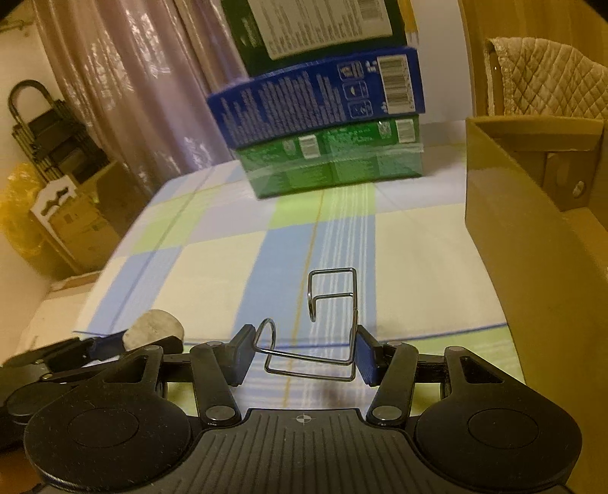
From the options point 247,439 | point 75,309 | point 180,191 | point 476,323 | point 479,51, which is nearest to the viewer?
point 247,439

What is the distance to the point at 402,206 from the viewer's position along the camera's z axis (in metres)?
0.34

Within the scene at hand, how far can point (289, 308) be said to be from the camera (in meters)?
0.28

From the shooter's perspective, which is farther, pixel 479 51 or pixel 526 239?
pixel 479 51

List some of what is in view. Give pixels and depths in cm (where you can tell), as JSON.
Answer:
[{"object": "bent metal wire hook", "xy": [354, 317]}, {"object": "plug adapter", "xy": [153, 328], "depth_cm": 19.7}]

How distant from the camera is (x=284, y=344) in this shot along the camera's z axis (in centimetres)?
25.5

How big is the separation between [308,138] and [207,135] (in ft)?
4.10

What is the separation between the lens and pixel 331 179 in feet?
1.31

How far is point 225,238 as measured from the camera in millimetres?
402

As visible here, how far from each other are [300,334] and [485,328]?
0.547 ft

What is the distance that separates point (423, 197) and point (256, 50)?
0.28m

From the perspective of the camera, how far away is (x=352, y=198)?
0.38 meters

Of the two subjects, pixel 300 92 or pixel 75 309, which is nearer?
pixel 300 92

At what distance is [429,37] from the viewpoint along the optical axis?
1.684 feet

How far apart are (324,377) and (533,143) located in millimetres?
299

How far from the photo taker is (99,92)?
3.697 feet

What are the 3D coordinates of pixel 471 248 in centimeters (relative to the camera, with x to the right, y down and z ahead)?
(17.7, -1.5, 26.2)

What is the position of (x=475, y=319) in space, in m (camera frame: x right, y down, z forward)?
(0.149, 0.049, 0.211)
